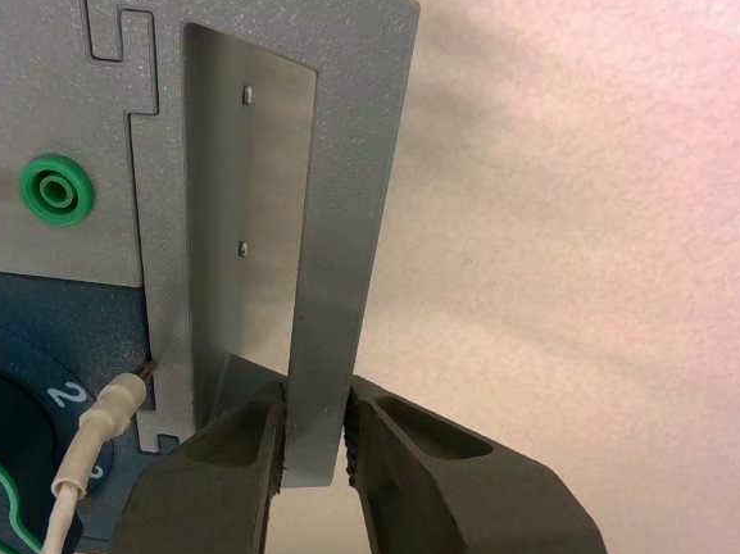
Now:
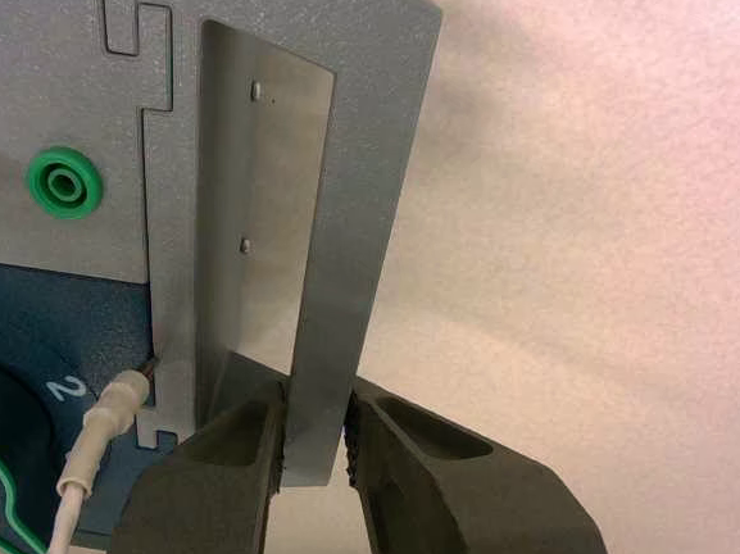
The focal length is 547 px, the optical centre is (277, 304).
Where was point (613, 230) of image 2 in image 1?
[603, 226]
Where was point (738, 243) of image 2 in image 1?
[727, 237]
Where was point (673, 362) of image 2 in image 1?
[666, 356]
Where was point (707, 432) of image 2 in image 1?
[701, 426]
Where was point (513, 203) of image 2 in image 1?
[504, 201]
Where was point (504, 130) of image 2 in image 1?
[493, 129]
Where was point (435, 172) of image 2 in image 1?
[425, 172]
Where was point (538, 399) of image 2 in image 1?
[532, 395]
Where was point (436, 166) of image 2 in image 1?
[427, 165]
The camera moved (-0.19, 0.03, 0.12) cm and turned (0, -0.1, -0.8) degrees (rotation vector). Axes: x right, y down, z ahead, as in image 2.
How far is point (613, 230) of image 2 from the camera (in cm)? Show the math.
Match in image 1: (603, 226)
Lens distortion: small
Without the rotation = (603, 226) rotated by (0, 0.1, 0.8) degrees = (605, 230)
Disparity in x = 605 − 613 = -8 px, too small to triangulate
Depth ≈ 18.4 cm
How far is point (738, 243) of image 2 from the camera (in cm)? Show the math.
Match in image 1: (727, 237)
Lens distortion: small
Without the rotation = (727, 237) rotated by (0, 0.1, 0.8) degrees = (729, 243)
Disparity in x = 729 − 738 = -9 px, too small to triangulate
Depth ≈ 18.1 cm
